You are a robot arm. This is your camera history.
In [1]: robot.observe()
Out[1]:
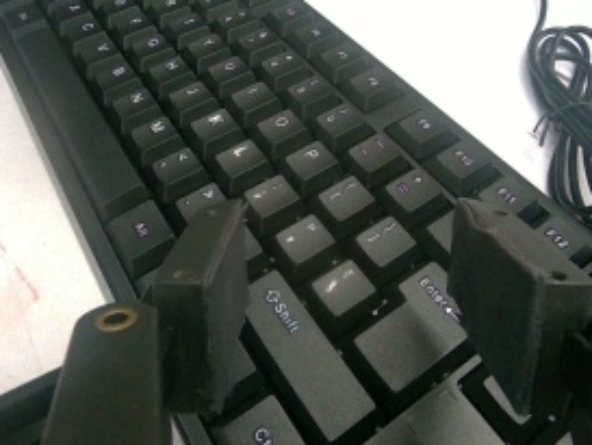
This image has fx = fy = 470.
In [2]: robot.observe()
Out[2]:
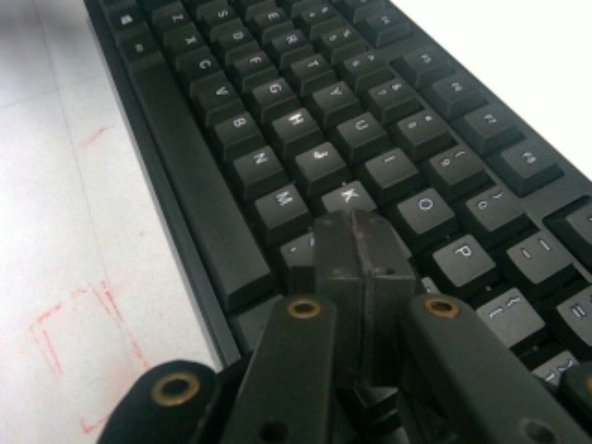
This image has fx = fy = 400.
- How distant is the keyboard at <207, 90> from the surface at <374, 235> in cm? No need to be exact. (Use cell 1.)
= 9
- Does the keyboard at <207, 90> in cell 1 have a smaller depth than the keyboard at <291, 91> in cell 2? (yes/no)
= No
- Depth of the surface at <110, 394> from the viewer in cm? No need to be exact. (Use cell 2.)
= 12
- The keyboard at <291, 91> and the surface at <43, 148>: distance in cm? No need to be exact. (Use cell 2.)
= 11
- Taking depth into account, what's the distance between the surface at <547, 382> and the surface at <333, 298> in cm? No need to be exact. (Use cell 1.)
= 6
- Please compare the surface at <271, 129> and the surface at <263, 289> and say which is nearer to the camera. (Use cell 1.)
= surface at <263, 289>
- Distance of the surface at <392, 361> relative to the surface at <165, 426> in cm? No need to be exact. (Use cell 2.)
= 4
